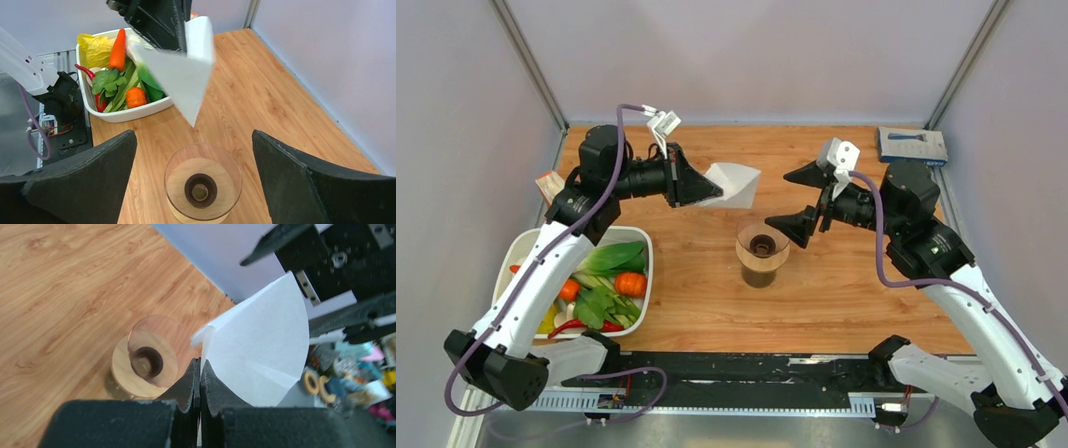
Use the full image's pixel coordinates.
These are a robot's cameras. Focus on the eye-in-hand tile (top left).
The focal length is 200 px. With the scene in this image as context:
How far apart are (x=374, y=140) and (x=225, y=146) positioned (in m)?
0.42

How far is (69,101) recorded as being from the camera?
48.2 cm

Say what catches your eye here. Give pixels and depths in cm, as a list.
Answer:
- filter [183,77]: 15.7 cm
- tub [122,114]: 51.5 cm
- dripper [203,181]: 36.7 cm

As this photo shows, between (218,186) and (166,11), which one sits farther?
(218,186)

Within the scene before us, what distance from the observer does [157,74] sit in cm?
15.4

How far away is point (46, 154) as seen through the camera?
0.51 meters

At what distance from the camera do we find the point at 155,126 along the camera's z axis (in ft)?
1.91

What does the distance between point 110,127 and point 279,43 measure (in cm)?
69.8

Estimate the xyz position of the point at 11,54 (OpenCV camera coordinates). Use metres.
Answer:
(-0.351, -0.108, 0.376)

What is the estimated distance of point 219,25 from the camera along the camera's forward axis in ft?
2.94

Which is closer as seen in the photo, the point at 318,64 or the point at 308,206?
the point at 308,206

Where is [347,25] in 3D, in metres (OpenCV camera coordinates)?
(0.420, -0.237, 0.553)

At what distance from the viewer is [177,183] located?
0.35 metres

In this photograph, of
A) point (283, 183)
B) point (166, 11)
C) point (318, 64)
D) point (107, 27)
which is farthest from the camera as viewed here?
point (107, 27)

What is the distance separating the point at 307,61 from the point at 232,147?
0.42 meters

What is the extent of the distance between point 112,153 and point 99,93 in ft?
1.66

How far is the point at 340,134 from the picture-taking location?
2.006 feet

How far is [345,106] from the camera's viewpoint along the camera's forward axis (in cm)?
61.0
